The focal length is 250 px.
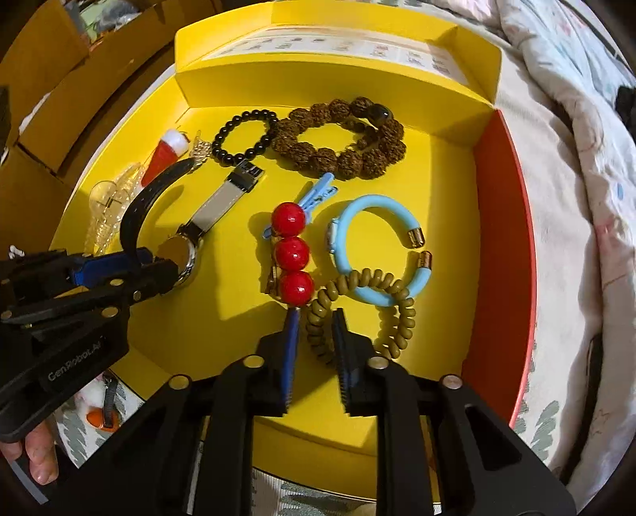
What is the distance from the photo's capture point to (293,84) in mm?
185

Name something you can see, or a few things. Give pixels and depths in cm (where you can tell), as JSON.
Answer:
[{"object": "olive spiral hair tie", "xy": [391, 306]}, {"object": "blue bangle", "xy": [377, 247]}, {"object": "blue clip", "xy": [318, 193], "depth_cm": 14.9}, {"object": "red three-ball clip", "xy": [293, 254], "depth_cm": 12.5}, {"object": "watch", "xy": [181, 248], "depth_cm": 14.5}]

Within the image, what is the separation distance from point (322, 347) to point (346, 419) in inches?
1.77

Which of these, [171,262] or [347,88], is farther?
[347,88]

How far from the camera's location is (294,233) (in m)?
0.133

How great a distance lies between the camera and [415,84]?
0.150 m

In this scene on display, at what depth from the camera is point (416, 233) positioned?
0.138 metres

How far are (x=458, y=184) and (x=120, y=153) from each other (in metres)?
0.309

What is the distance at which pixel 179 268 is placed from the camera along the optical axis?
0.141m

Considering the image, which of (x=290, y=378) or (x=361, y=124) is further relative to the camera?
(x=361, y=124)

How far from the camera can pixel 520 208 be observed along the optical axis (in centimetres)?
10.0

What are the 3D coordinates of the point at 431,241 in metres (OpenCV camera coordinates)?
(0.076, -0.009, 0.146)

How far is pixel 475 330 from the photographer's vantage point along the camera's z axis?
0.120 metres

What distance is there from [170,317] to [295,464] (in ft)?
0.391

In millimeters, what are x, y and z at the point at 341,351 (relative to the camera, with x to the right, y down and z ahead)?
(10, 36, 87)

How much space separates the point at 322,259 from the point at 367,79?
153mm

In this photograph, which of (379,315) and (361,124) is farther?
(361,124)

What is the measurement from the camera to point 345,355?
8.5 centimetres
